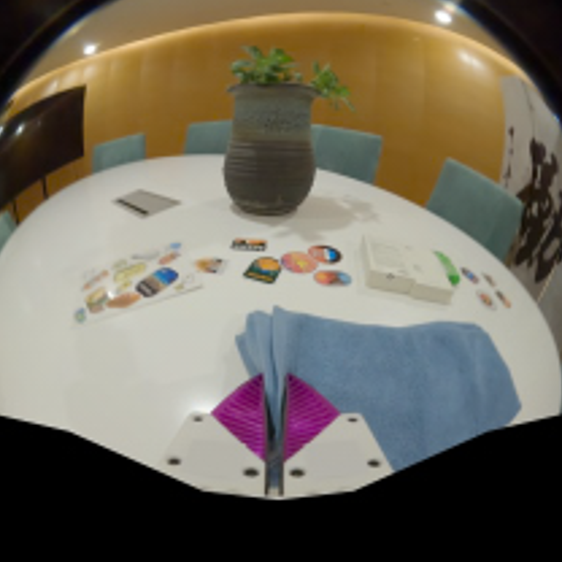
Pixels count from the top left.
### Estimate depth: point (185, 287). A rough figure will do. Say it as you would aloud.
Thirty centimetres.

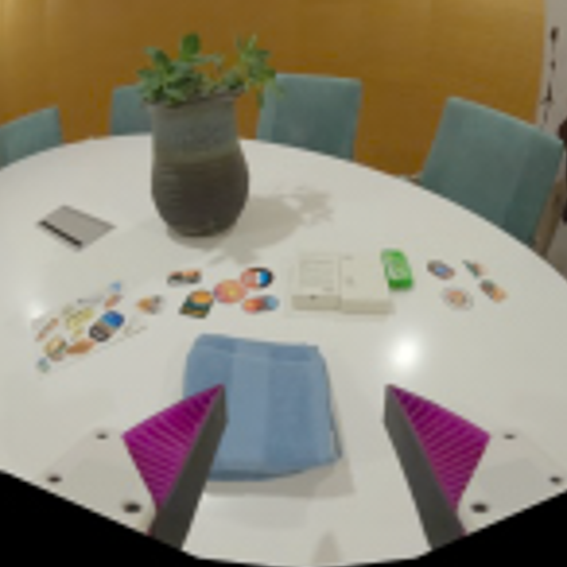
### Estimate depth: point (495, 382). A rough figure will do. Say it as you would aloud.
Thirty-nine centimetres.

